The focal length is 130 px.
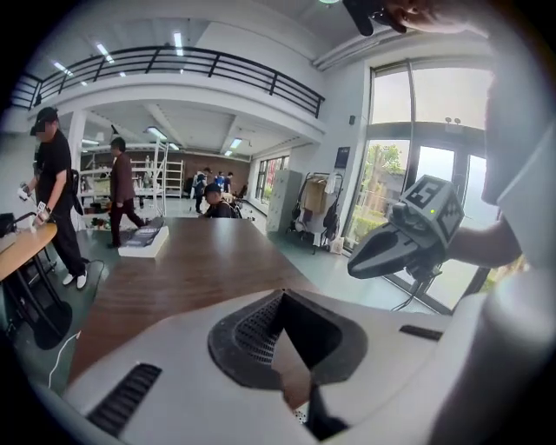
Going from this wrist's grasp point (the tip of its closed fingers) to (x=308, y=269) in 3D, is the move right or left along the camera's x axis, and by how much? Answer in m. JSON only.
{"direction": "right", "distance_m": 0.455}

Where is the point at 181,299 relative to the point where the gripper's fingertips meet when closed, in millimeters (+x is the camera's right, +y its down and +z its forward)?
(-318, 180, 201)

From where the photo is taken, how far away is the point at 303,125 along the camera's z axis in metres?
2.456

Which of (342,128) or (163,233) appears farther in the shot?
(342,128)

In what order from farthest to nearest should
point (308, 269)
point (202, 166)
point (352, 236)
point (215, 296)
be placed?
point (202, 166) → point (352, 236) → point (308, 269) → point (215, 296)

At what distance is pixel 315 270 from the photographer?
211.5 cm

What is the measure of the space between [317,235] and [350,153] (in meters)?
1.756

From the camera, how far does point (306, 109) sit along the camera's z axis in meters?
2.566

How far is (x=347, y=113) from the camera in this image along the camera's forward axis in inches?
83.14

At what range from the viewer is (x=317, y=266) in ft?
7.403

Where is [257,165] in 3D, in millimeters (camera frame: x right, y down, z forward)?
(-1046, -2538, 5357)

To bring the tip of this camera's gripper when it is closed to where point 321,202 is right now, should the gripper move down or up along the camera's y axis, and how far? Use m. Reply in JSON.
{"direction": "up", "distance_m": 0.527}

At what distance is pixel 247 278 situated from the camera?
48.5cm

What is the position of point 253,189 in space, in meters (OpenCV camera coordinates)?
(-1.254, -1.537, 5.592)

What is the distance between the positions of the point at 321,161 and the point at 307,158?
0.519 m

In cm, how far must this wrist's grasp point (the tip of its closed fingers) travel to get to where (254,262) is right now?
52.1

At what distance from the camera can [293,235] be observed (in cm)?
362.9

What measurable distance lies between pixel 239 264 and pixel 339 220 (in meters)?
2.158

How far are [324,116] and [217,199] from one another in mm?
3202

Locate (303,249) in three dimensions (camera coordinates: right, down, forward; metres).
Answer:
(0.492, 0.567, 2.864)

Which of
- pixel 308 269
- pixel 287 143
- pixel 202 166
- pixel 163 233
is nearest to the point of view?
pixel 163 233

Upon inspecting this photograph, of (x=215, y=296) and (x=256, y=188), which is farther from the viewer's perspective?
(x=256, y=188)

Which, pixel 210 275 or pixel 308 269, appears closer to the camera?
pixel 210 275

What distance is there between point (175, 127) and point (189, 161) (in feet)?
6.512

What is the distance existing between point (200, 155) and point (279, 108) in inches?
176.58

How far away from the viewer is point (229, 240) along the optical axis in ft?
2.467

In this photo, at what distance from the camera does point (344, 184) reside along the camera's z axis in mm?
2335
